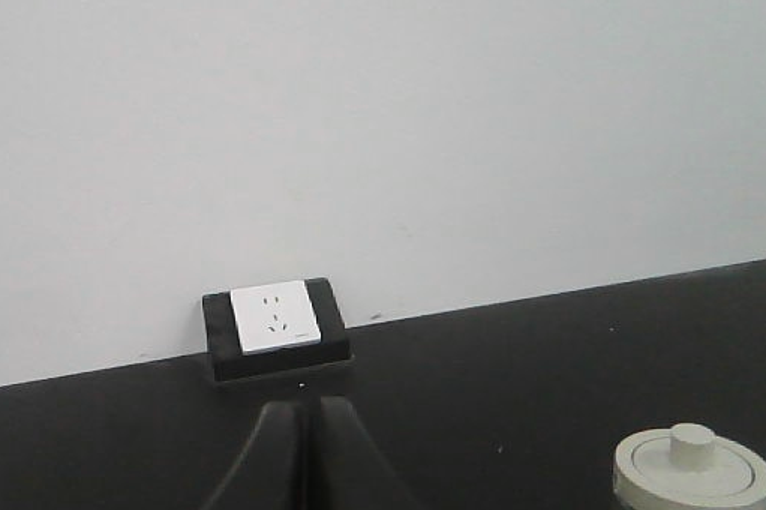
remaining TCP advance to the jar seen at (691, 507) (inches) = 8
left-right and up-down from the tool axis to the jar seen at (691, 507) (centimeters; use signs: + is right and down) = +20, +18
